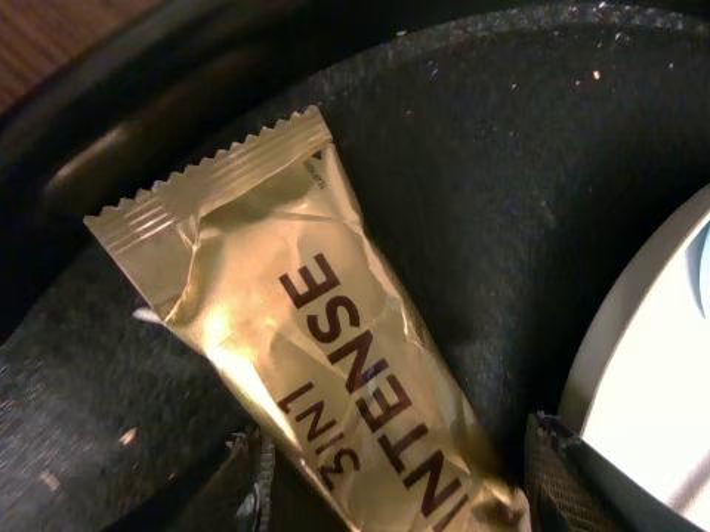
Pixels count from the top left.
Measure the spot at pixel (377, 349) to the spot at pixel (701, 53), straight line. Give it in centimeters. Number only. 11.5
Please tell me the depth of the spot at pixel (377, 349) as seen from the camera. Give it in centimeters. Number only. 8.4
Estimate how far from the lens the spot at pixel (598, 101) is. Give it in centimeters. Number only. 11.2
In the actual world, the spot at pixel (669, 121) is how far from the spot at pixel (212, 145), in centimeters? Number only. 11.2
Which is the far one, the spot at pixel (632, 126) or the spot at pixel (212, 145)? spot at pixel (632, 126)
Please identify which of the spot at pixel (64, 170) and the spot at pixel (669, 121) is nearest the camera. spot at pixel (64, 170)
